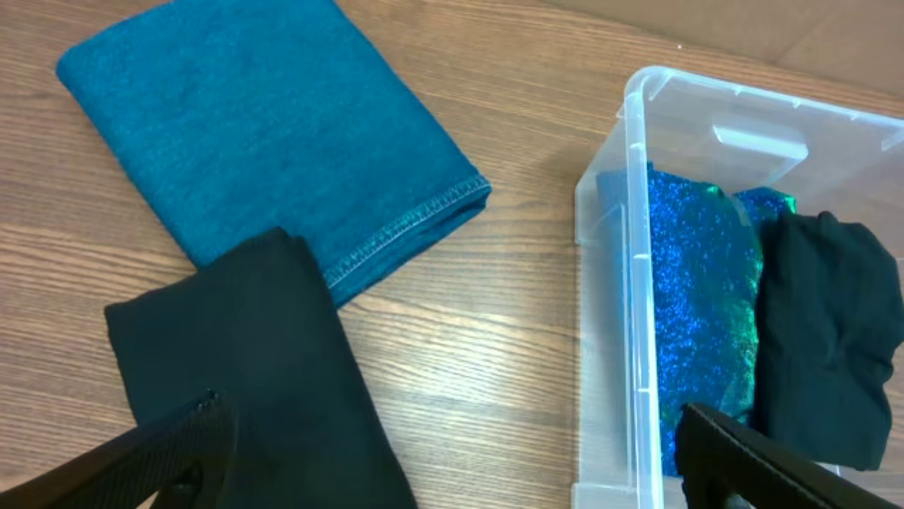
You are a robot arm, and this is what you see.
From the end effector fingertips to the black cloth located at (233, 332) it is 23 centimeters.
Relative to my fingers, the container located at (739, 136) is on my right.
Counting only the direction the gripper points, the container is ahead of the jaw tips by 32 centimeters.
In the plane at right angles to the fingers, the tool must move to align with the teal cloth located at (264, 126) by 15 centimeters to the left and 1 centimeter up.
The picture puts the teal cloth located at (264, 126) at a depth of 36 centimeters.
